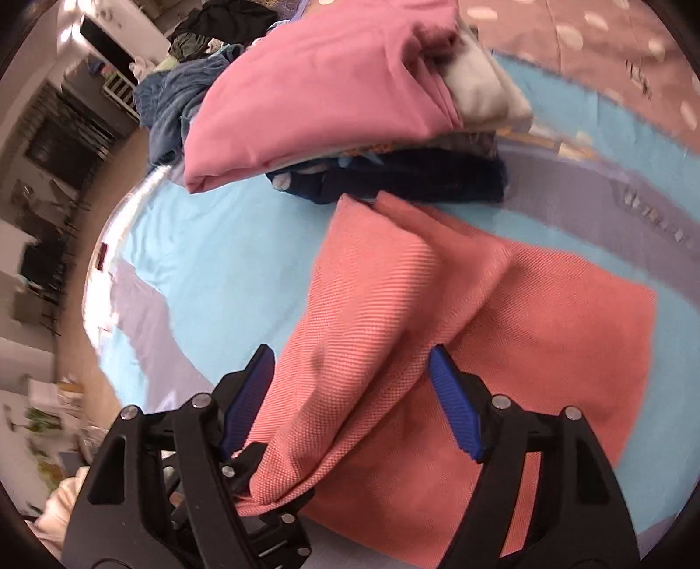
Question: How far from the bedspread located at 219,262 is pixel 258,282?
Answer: 3.1in

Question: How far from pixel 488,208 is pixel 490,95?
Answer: 4.2in

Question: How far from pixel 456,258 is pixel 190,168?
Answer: 7.6in

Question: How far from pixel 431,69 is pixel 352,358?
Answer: 6.0in

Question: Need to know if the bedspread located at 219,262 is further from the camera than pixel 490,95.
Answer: yep

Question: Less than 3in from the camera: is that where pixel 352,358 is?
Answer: nope

